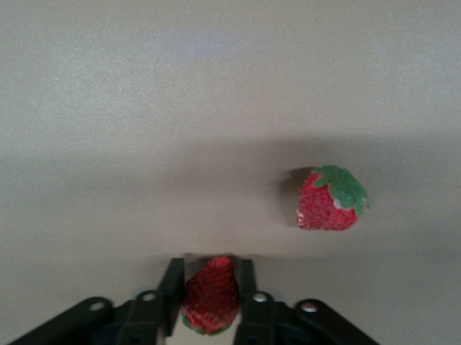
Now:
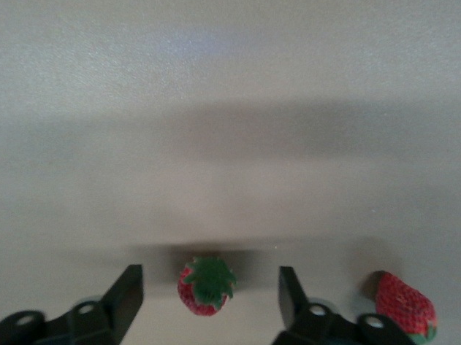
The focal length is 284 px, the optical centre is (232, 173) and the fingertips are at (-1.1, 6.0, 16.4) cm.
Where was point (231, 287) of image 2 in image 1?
[366, 194]
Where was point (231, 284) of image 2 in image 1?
[366, 193]
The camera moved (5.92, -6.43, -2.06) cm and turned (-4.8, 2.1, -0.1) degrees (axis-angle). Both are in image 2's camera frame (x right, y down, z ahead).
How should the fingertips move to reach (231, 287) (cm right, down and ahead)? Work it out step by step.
In image 1: (366, 194)
Lens distortion: small
Corrected for the turn = (366, 194) rotated by (4.8, -2.1, 0.1) degrees = (353, 170)
Disparity in x = 353 − 231 = 122 px
Pixels from centre = 353 − 232 = 121 px
Depth = (focal length × move right − pixels from centre × move ahead) / disparity = (284 × 5.92 − 121 × (-2.06)) / 122 = (1681.28 − (-249.26)) / 122 = 1930.54 / 122 = 15.8 cm
Right of the camera = (x − centre x) × depth / focal length = (231 − 232) × 15.8 / 284 = -0.1 cm
Down from the camera = (y − centre y) × depth / focal length = (287 − 173) × 15.8 / 284 = 6.3 cm
Offset = (right, down, depth) − fingertips = (-0.1, 6.3, 15.8) − (-1.1, 6.0, 16.4) = (1.0, 0.3, -0.6) cm
Between the fingers? yes
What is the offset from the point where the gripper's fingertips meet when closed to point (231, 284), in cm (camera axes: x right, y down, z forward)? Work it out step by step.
In image 1: (366, 193)
Lens distortion: small
Corrected for the turn = (366, 193) rotated by (4.8, -2.1, 0.1) degrees = (353, 169)
Disparity in x = 353 − 231 = 122 px
Pixels from centre = 353 − 232 = 121 px
Depth = (focal length × move right − pixels from centre × move ahead) / disparity = (284 × 5.92 − 121 × (-2.06)) / 122 = (1681.28 − (-249.26)) / 122 = 1930.54 / 122 = 15.8 cm
Right of the camera = (x − centre x) × depth / focal length = (231 − 232) × 15.8 / 284 = -0.1 cm
Down from the camera = (y − centre y) × depth / focal length = (284 − 173) × 15.8 / 284 = 6.2 cm
Offset = (right, down, depth) − fingertips = (-0.1, 6.2, 15.8) − (-1.1, 6.0, 16.4) = (1.0, 0.2, -0.6) cm
Between the fingers? yes
